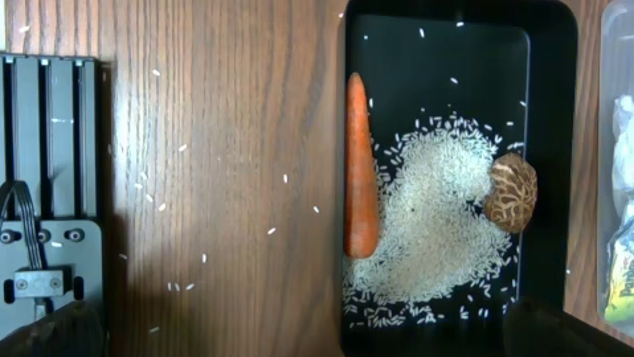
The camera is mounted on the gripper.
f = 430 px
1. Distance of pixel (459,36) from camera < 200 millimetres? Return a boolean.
false
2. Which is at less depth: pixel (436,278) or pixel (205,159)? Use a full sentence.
In the depth comparison of pixel (436,278) and pixel (205,159), the closer one is pixel (205,159).
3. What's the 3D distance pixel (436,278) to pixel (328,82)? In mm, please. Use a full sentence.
A straight line from pixel (436,278) to pixel (328,82) would be 182 millimetres long.
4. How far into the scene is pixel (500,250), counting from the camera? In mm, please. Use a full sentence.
The photo places pixel (500,250) at a depth of 372 millimetres.
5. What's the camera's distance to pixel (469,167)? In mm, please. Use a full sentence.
Pixel (469,167) lies at roughly 356 millimetres from the camera.
